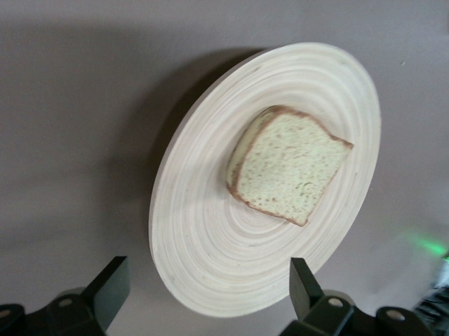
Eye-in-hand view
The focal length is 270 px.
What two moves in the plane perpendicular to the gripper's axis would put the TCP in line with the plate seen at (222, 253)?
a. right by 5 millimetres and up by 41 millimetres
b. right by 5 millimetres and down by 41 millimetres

b

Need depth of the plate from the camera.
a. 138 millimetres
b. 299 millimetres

b

